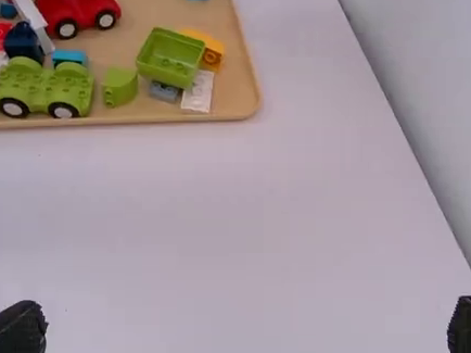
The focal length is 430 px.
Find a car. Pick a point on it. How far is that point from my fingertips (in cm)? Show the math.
Where the fingertips would meet: at (250, 323), depth ≈ 9.5 cm
Car: at (90, 7), depth ≈ 51.0 cm
Forward = object depth − fingertip depth = 51.0 − 9.5 = 41.5 cm
Right of the fingertips ≈ -19.0 cm
Down from the fingertips ≈ -22.7 cm
Total distance = √(forward² + right² + down²) = √(41.5² + (-19.0)² + (-22.7)²) = 51.0 cm
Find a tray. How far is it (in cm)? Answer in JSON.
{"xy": [153, 1], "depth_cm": 58.1}
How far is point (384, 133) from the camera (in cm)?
52.9
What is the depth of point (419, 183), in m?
0.494
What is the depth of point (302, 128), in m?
0.506
